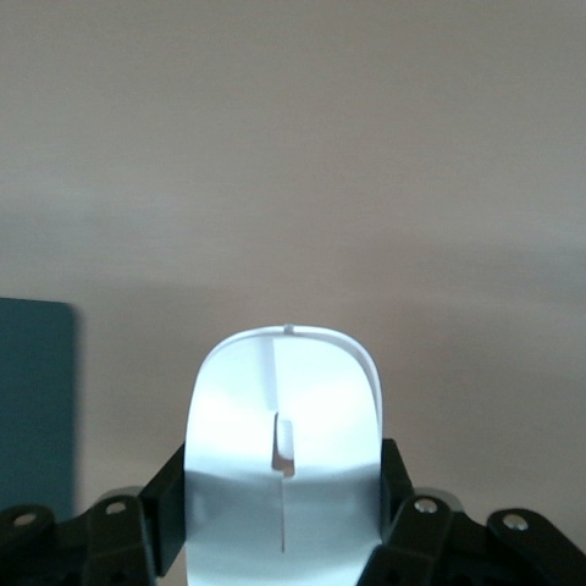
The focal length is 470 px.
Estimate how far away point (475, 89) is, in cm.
27.1
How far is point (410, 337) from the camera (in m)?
0.289
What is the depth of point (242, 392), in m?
0.139
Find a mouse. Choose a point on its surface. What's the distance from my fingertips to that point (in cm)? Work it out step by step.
Where the fingertips would meet: pixel (287, 477), depth ≈ 16.4 cm
Mouse: pixel (282, 448), depth ≈ 13.9 cm
Ahead = object depth - fingertip depth = 13.9 - 16.4 = -2.5 cm
Right of the fingertips ≈ 0.0 cm
Down from the fingertips ≈ -1.8 cm
Straight-line distance = sqrt(ahead^2 + right^2 + down^2) = sqrt((-2.5)^2 + 0.0^2 + (-1.8)^2) = 3.1 cm
